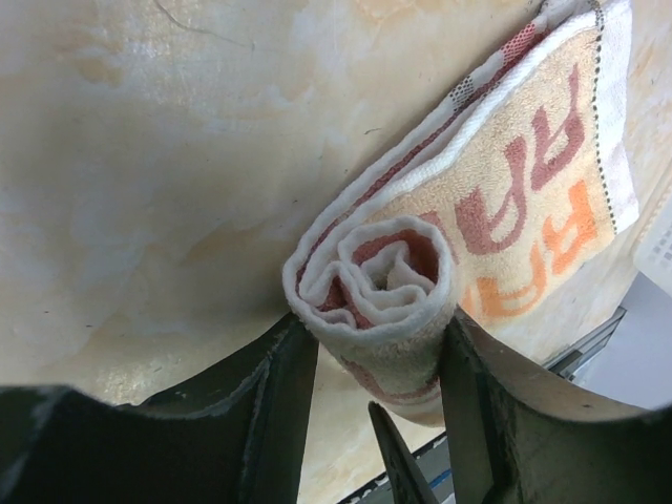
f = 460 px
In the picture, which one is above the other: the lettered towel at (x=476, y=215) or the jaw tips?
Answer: The lettered towel at (x=476, y=215)
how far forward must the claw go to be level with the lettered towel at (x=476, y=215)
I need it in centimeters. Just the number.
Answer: 3.2
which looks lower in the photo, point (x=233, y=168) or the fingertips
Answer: The fingertips
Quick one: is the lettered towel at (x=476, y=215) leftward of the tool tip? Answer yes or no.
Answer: No
